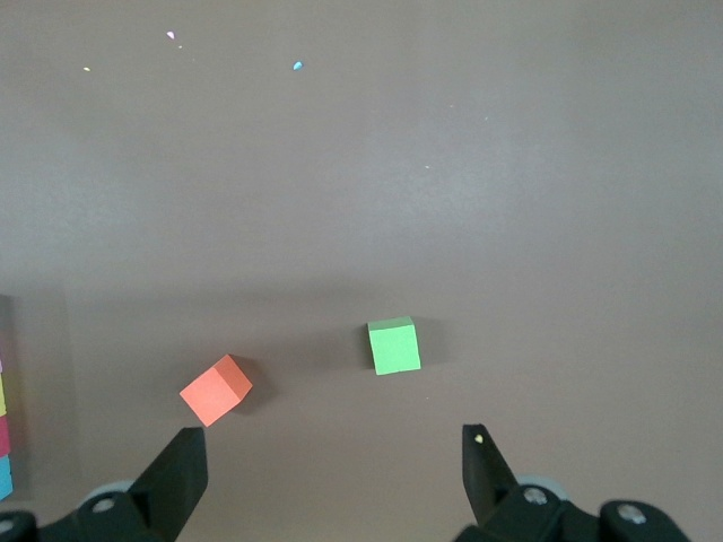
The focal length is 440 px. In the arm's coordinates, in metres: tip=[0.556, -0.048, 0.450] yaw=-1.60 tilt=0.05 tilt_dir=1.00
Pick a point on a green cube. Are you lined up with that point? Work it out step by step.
Green cube: at (392, 338)
Spot straight below the gripper: (367, 286)
Gap right in the image ≈ 0.033 m
Gap up in the image ≈ -0.061 m
Image right, in the arm's axes = (cos(yaw), sin(yaw)) = (cos(-1.60), sin(-1.60)) = (-0.029, -1.000)
Image up, in the arm's axes = (-sin(yaw), cos(yaw)) = (1.000, -0.029)
Move = gap right × image right + gap up × image up = 0.033 × (-0.029, -1.000) + (-0.061) × (1.000, -0.029) = (-0.062, -0.031) m
New position = tip + move = (0.556, -0.048) + (-0.062, -0.031) = (0.494, -0.079) m
Length of the move = √((-0.062)² + (-0.031)²) = 0.069 m
Lined up (within 0.02 m)? 0.069 ≥ 0.02, so no
